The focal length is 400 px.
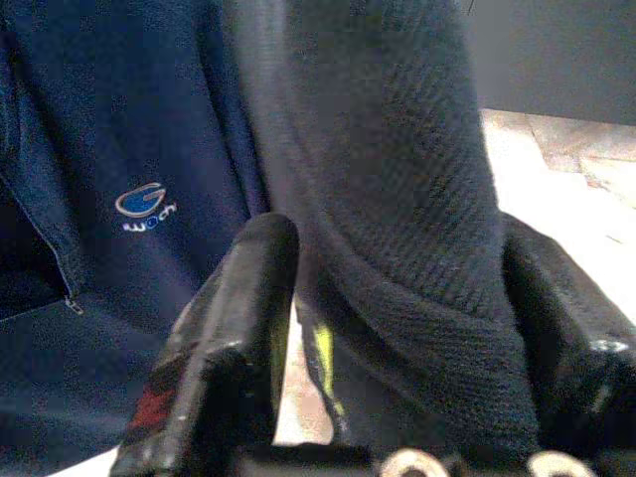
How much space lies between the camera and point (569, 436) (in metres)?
0.061

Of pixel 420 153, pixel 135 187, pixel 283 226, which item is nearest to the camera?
pixel 420 153

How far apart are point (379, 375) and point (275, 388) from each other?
28 millimetres

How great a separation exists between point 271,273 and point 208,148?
0.171 meters

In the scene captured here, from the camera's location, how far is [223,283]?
6.6 centimetres

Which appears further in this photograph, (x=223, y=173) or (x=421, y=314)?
(x=223, y=173)

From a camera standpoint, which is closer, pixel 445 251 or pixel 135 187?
pixel 445 251

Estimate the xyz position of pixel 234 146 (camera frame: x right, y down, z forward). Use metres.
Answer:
(-0.047, -0.047, 0.226)

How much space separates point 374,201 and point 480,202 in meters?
0.016

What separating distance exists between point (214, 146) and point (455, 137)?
183 millimetres

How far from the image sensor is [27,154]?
18.4 cm

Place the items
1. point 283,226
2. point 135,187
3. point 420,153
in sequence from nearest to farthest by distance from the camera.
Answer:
1. point 420,153
2. point 283,226
3. point 135,187

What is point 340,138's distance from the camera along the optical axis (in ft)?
0.222

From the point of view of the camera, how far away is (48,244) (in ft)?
0.768

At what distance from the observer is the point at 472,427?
0.216ft

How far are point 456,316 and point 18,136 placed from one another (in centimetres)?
20.6

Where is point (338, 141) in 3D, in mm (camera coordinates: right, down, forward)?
(3, -15, 68)

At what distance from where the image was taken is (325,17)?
0.062m

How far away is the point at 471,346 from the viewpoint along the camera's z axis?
2.41 inches

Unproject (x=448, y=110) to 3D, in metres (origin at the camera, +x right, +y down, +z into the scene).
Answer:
(0.019, -0.018, 0.059)

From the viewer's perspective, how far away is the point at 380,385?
0.283ft

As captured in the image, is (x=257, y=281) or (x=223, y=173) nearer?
(x=257, y=281)
